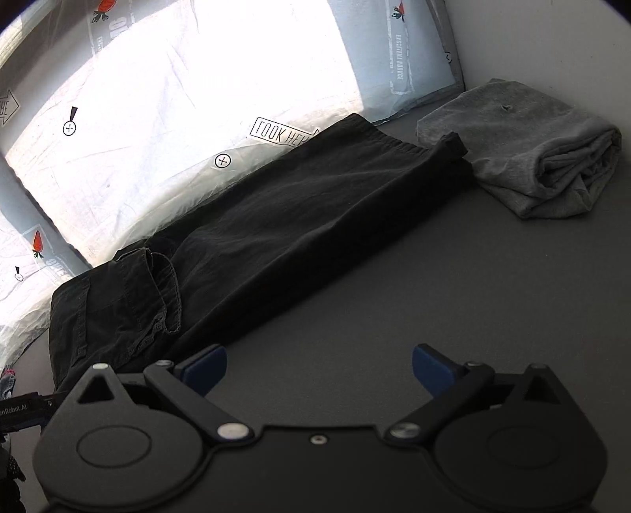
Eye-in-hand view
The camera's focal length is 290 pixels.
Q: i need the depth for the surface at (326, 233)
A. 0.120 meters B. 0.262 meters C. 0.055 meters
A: B
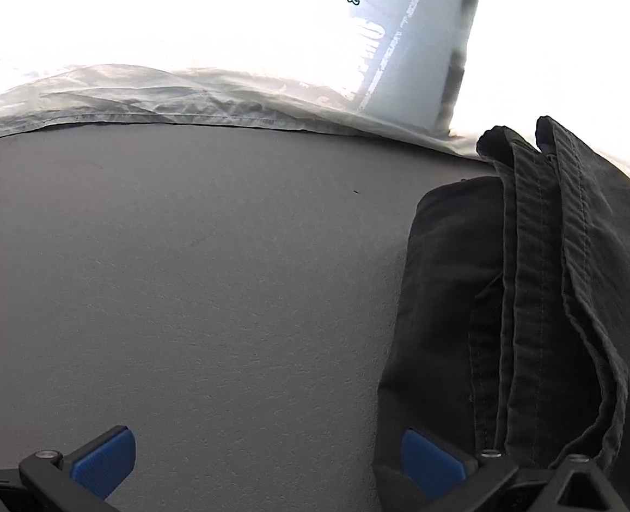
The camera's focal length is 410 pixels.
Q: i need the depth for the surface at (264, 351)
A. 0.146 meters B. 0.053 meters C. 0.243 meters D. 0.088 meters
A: C
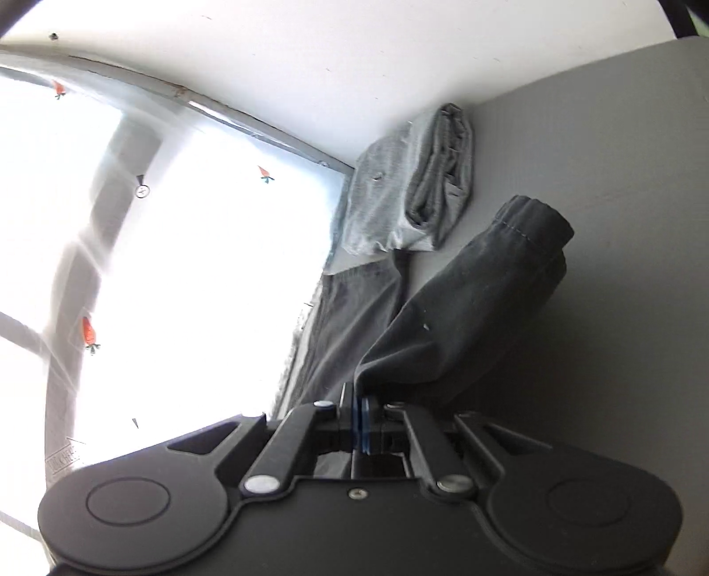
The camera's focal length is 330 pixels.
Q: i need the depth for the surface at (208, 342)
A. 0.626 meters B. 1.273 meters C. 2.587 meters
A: A
